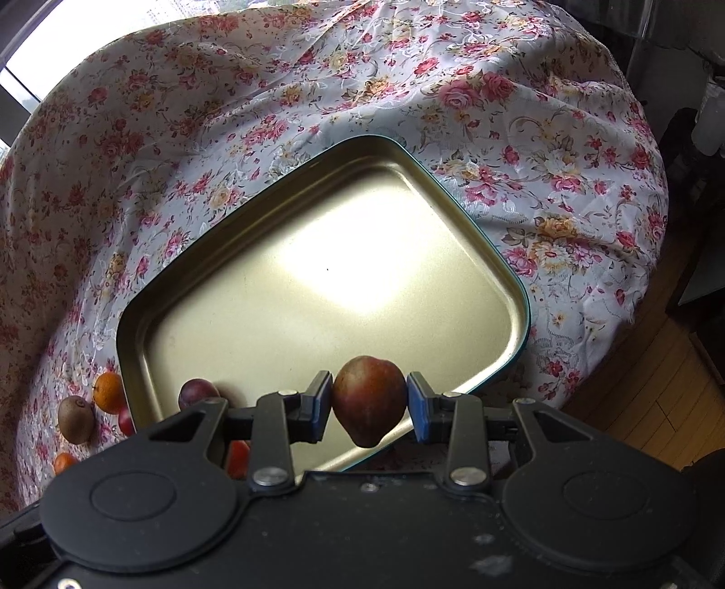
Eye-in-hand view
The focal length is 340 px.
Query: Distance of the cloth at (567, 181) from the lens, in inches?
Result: 9.1
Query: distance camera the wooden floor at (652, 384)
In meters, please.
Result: 0.484
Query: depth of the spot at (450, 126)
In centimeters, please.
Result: 24.6
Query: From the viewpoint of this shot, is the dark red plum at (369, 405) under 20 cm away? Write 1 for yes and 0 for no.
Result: 1
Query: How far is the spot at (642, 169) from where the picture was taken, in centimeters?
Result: 22.1
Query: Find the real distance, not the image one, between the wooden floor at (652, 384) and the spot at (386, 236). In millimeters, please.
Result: 637
